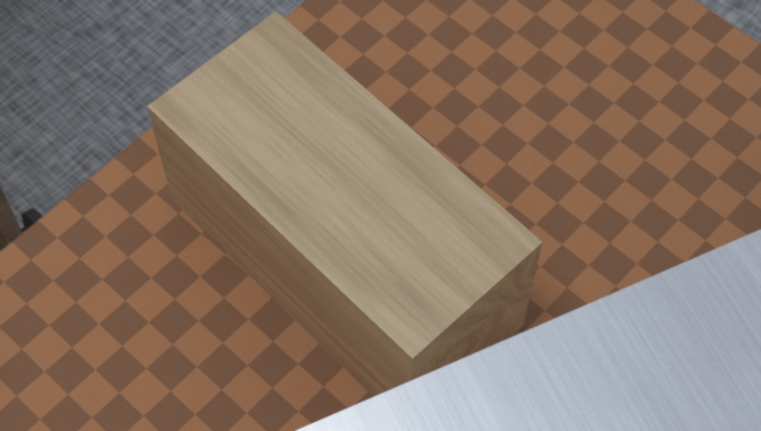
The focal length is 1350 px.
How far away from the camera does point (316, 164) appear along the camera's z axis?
0.442m

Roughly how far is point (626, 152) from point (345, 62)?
0.117 m

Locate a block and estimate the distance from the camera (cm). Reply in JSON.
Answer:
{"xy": [342, 209], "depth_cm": 43.4}

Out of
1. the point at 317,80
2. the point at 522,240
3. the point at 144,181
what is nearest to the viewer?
the point at 522,240

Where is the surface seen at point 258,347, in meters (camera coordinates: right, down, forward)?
(-0.044, 0.047, 0.479)

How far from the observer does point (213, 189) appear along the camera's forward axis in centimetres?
45.7

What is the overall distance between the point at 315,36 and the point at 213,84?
97 mm

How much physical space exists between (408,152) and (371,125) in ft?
0.054

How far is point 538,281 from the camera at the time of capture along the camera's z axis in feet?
1.613

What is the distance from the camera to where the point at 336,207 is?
1.426ft

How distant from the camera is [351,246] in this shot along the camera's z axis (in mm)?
428

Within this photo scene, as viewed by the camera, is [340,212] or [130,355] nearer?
[340,212]

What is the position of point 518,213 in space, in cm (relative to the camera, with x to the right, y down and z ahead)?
(5.2, -0.1, 50.6)

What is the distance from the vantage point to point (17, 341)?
18.88 inches

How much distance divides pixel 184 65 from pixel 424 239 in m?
1.311

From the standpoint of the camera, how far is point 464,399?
0.254m

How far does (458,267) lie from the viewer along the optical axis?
42.4 centimetres

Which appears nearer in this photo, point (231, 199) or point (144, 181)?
point (231, 199)
